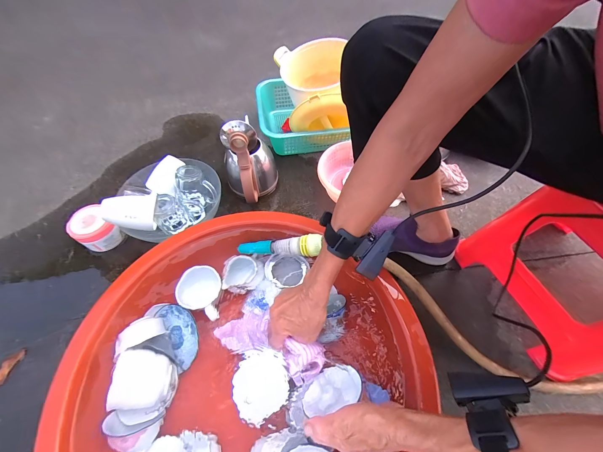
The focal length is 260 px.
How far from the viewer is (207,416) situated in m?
0.394

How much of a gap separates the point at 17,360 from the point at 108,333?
0.892 feet

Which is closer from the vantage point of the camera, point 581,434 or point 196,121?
point 581,434

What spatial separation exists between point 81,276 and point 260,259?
0.442 meters

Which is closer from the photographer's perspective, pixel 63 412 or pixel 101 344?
pixel 63 412

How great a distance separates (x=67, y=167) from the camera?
767 mm

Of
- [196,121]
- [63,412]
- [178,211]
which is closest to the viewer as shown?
[63,412]

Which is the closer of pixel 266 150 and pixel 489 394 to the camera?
pixel 489 394

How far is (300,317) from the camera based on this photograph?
37.0 cm

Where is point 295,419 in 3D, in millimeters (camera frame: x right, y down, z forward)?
(-8, 282, 373)

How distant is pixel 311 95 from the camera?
25.08 inches

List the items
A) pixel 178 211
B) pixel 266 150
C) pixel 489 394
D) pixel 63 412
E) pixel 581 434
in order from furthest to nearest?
pixel 266 150 > pixel 178 211 > pixel 63 412 > pixel 489 394 > pixel 581 434

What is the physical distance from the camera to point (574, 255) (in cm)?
60.3

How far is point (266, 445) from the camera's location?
0.362 m

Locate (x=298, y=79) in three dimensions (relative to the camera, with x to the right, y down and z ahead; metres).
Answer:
(-0.008, -0.452, 0.792)

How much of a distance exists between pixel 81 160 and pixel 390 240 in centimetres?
94.7

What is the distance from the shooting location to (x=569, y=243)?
2.016ft

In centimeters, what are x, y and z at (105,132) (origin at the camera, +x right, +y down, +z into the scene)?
(-68.4, -32.6, 89.4)

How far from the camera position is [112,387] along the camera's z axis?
0.381 meters

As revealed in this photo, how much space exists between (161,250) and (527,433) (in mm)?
544

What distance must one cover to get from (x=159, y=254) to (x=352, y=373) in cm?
39.2

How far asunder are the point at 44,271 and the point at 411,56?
2.785 ft

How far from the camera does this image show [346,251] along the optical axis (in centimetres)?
33.4
